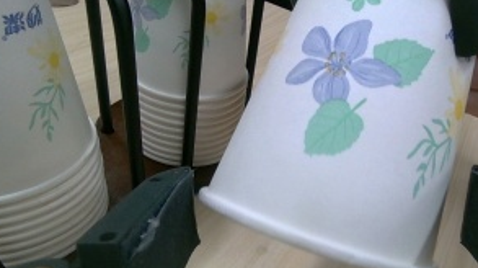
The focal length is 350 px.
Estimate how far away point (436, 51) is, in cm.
8.5
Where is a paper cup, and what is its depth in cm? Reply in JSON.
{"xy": [331, 175], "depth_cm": 8.0}
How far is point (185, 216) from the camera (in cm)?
8.7
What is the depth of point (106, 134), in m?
0.232
